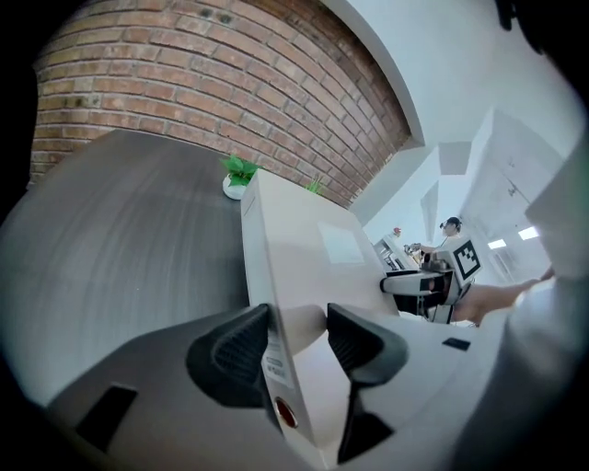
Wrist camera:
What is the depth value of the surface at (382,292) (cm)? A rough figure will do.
17 centimetres
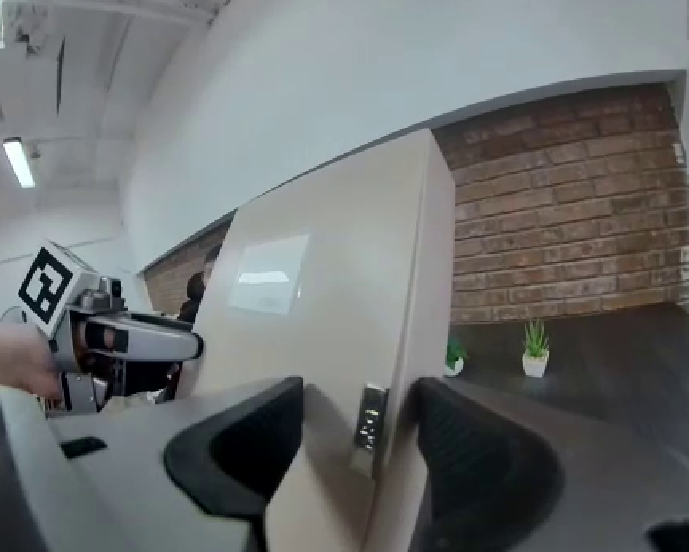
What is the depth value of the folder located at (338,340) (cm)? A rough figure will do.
11 centimetres
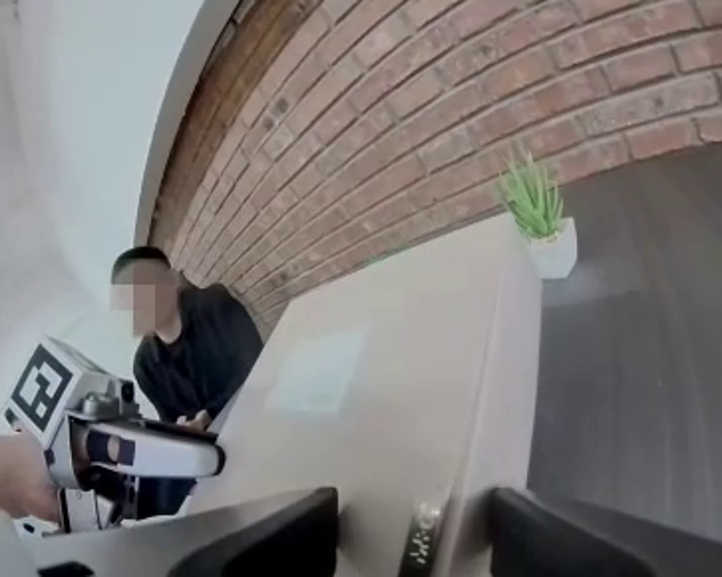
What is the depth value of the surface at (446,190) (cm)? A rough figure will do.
61 centimetres
